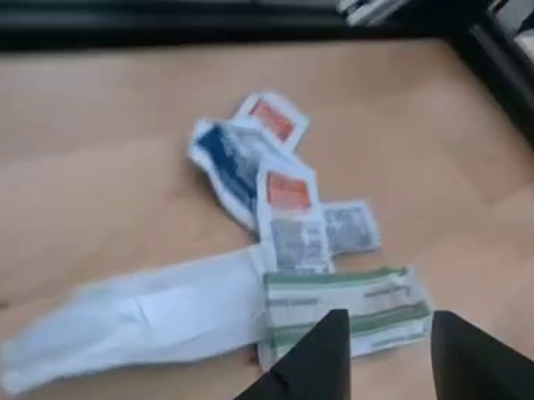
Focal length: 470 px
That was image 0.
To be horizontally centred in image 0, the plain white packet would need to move right.
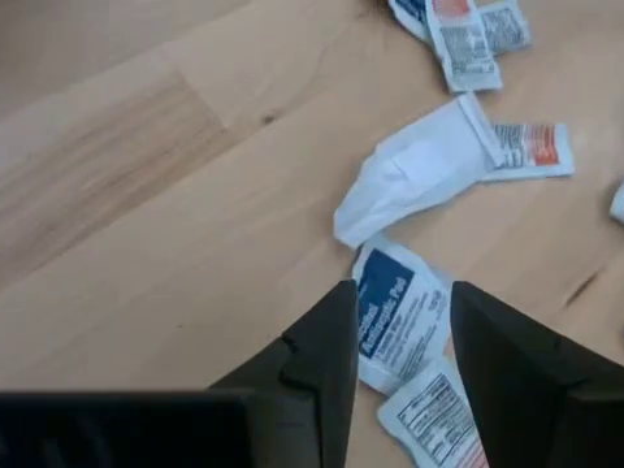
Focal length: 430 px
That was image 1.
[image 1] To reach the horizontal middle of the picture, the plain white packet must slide left.
